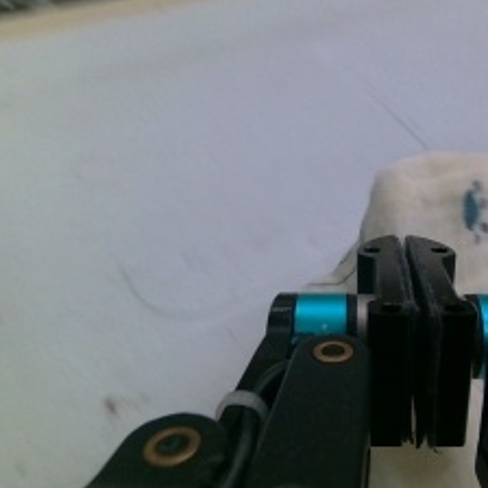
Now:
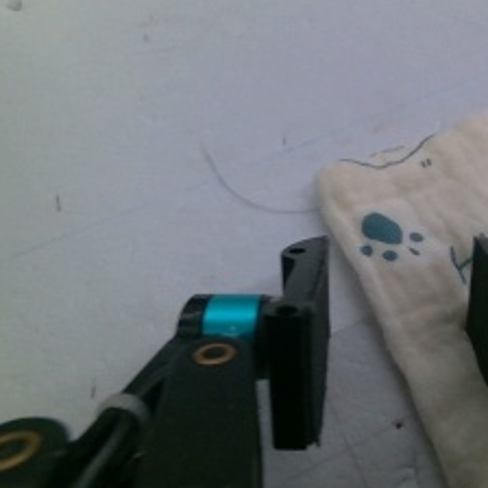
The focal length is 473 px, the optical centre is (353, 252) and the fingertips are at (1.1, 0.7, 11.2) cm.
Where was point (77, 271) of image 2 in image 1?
[11, 372]
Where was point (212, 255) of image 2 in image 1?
[126, 353]
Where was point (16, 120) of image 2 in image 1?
out of view
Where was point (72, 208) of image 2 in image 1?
[9, 319]
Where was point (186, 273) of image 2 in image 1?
[103, 369]
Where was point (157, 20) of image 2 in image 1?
[87, 159]
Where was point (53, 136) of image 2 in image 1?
out of view
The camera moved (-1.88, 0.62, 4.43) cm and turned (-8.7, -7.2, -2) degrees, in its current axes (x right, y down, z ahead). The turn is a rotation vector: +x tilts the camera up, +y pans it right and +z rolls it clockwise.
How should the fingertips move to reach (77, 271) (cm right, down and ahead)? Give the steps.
Same point in image 1: (11, 372)
Lens distortion: small
Without the rotation = (11, 372) rotated by (8.7, 7.2, 2) degrees = (99, 282)
Shift in x = 99 - 77 = 22 px
Pixels from centre = 99 - 353 = -254 px
Depth = (focal length × move right - pixels from centre × move ahead) / shift = (473 × (-1.88) - (-254) × 4.43) / 22 = (-889.24 - (-1125.22)) / 22 = 235.98 / 22 = 10.7 cm
Right of the camera = (x - centre x) × depth / focal length = (77 - 353) × 10.7 / 473 = -6.2 cm
Down from the camera = (y - centre y) × depth / focal length = (271 - 252) × 10.7 / 473 = 0.4 cm
From the fingertips = (right, down, depth) - fingertips = (-6.2, 0.4, 10.7) - (1.1, 0.7, 11.2) = (-7.3, -0.3, -0.5) cm
Between the fingers? no
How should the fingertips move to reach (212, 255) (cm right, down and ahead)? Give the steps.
Same point in image 1: (126, 353)
Lens distortion: small, but the shift is too small to rely on once the turn is undone
Depth by eye ≈ 12.1 cm
Right of the camera = (x - centre x) × depth / focal length = (212 - 353) × 12.1 / 473 = -3.6 cm
Down from the camera = (y - centre y) × depth / focal length = (255 - 252) × 12.1 / 473 = 0.1 cm
From the fingertips = (right, down, depth) - fingertips = (-3.6, 0.1, 12.1) - (1.1, 0.7, 11.2) = (-4.7, -0.6, 0.9) cm
Between the fingers? maybe
